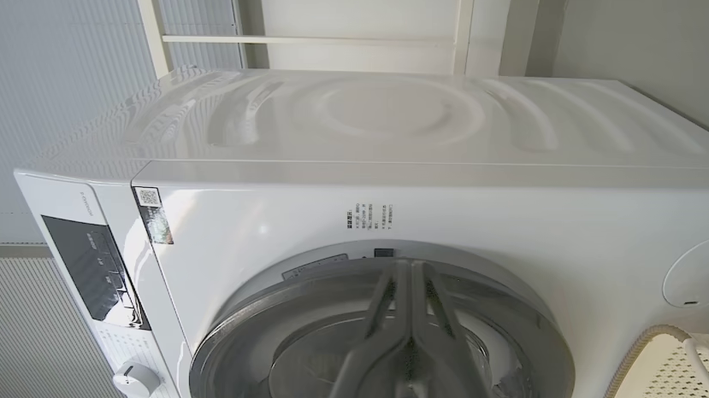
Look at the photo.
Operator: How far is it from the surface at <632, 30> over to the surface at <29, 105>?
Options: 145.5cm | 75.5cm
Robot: 145.5cm
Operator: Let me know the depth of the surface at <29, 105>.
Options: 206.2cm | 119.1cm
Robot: 119.1cm
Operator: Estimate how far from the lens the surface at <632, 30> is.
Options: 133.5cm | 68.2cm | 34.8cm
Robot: 68.2cm
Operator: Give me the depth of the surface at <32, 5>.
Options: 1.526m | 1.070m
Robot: 1.070m
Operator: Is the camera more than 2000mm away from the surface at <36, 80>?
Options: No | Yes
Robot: No
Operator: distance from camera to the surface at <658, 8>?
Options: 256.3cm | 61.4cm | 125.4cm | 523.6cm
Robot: 61.4cm
